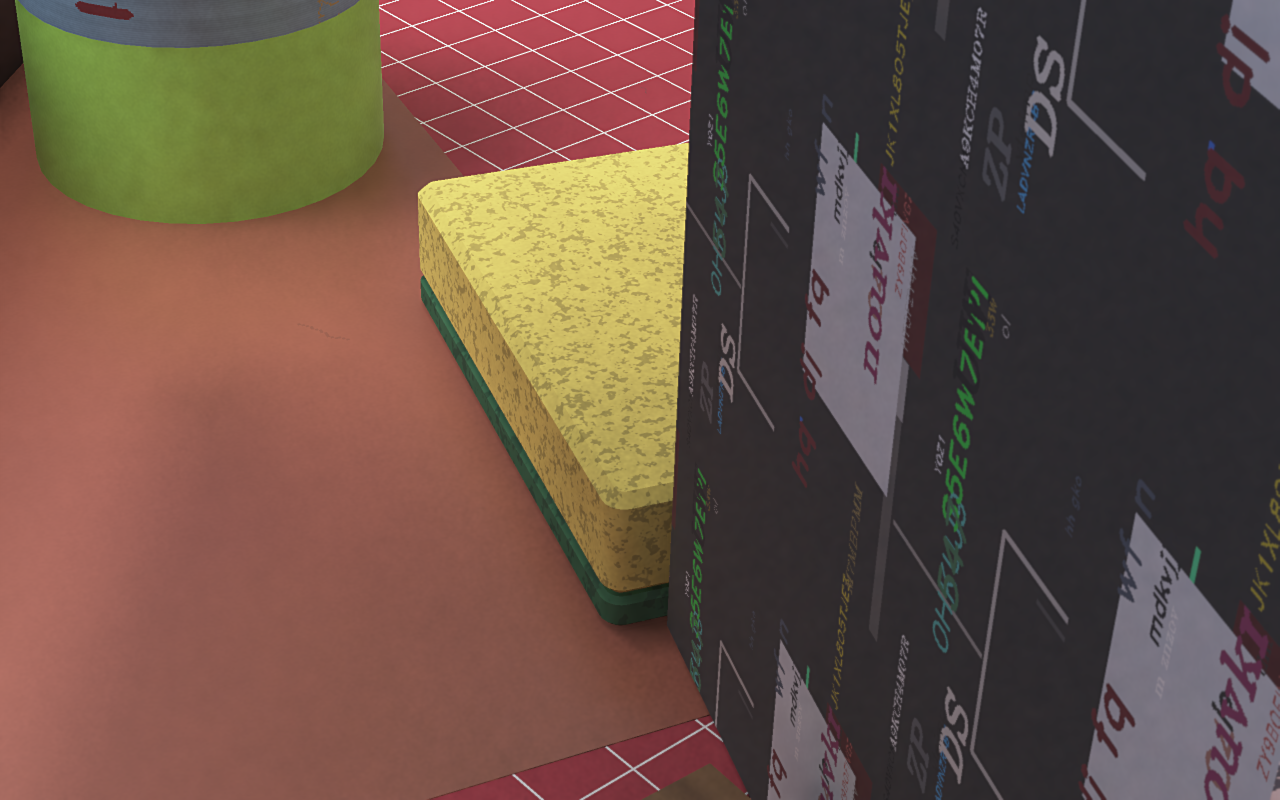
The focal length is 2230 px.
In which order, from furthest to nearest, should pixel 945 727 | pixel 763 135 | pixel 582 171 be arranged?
1. pixel 582 171
2. pixel 763 135
3. pixel 945 727

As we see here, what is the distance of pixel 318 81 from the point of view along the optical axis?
18.12 inches

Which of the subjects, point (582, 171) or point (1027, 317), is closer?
point (1027, 317)

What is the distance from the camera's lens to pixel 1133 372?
0.638 feet

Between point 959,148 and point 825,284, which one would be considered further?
point 825,284

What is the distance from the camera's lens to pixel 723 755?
33.7 cm

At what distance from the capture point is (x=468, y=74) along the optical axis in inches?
20.78

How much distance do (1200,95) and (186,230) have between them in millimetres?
318

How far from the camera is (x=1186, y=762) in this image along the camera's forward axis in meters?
0.195

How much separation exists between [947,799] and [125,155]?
267mm

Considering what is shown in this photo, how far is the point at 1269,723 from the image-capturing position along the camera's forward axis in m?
0.180

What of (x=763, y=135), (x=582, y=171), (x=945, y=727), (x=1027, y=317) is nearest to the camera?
(x=1027, y=317)

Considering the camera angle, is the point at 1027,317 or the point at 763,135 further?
the point at 763,135

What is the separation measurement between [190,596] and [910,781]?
0.147 meters

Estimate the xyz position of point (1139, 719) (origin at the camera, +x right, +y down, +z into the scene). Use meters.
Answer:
(0.045, 0.029, 0.203)

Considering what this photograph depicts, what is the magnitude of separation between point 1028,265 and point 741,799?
0.105m

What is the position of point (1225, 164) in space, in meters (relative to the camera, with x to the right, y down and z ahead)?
(0.046, -0.018, 0.175)

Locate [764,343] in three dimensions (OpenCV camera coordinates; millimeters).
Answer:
(16, -7, 291)

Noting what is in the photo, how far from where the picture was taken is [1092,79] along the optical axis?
0.194m

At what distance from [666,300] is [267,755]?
0.365 ft

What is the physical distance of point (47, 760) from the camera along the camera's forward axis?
331 millimetres

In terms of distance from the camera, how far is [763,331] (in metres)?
0.291

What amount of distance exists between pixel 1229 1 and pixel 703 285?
0.148 meters
